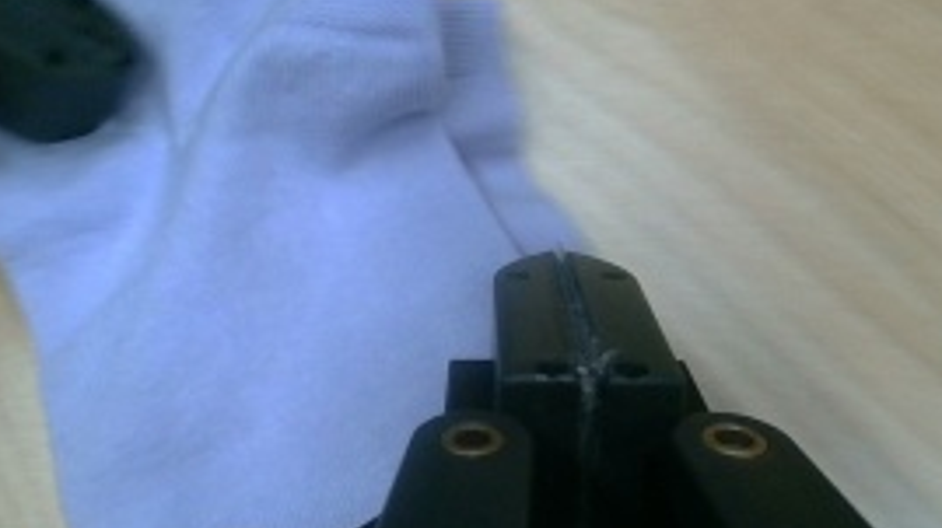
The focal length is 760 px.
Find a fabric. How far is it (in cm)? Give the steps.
Location: (253, 243)
Endpoints: (26, 315), (516, 144)
Size in the image = sqrt((516 - 26)^2 + (315 - 144)^2) = 519 px
Physical size ≈ 9.4 cm
Distance from the camera = focal length * physical size / size in the image = 760 * 9.4 / 519 = 13.8 cm
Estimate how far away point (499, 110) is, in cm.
14.8
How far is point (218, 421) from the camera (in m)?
0.12
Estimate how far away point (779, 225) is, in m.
0.14
